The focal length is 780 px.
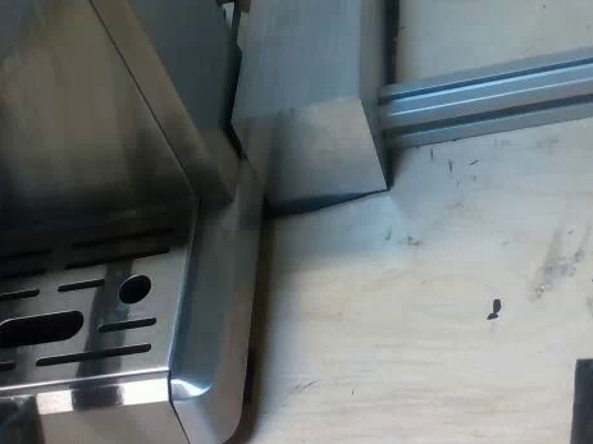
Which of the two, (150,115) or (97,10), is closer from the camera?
(97,10)

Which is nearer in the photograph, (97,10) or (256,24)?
(97,10)

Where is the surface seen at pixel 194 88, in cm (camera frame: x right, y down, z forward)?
(-5.5, -7.1, 42.2)

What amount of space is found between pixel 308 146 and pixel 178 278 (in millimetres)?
113

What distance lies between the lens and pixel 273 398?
417 millimetres

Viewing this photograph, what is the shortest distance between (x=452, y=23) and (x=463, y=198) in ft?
0.550

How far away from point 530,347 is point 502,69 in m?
0.185

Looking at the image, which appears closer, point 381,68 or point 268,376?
point 268,376

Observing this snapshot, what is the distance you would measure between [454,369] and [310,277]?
0.351ft

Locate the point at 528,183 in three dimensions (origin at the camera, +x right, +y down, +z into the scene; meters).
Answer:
(0.135, -0.022, 0.461)

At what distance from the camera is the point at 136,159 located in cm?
43.2

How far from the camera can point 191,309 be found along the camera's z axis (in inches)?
15.75

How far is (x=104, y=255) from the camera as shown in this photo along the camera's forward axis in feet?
1.451

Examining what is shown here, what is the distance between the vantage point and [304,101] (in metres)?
0.444

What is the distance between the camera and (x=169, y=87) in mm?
396

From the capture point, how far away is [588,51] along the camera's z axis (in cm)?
48.0

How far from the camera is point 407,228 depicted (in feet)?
1.529
